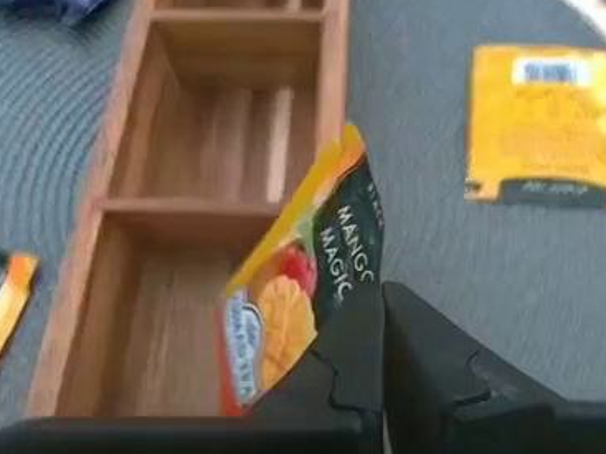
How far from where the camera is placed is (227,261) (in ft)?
0.647

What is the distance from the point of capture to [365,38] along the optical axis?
247mm

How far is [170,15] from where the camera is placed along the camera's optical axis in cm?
19.4

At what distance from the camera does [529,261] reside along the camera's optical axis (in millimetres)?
198

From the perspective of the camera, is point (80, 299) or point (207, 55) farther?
point (207, 55)

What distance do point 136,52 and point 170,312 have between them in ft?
0.304

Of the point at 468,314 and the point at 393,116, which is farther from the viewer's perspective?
the point at 393,116

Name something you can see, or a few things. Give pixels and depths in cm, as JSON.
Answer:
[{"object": "yellow mango tea sachet", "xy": [299, 271], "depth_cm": 12.6}, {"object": "wooden tray", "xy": [126, 185], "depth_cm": 17.9}]

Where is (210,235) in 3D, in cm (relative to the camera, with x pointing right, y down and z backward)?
(-3.0, 0.3, -17.7)

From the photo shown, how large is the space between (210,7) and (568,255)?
188mm

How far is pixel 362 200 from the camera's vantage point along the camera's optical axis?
12.4 centimetres

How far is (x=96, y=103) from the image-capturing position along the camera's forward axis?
9.44 inches

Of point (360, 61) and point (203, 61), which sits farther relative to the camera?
point (360, 61)

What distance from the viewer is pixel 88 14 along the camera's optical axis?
0.815 ft

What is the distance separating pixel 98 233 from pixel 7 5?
0.528 ft

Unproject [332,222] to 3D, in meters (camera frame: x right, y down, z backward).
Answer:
(0.007, -0.001, -0.124)

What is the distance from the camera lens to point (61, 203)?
22.0cm

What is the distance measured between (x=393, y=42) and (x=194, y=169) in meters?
0.110
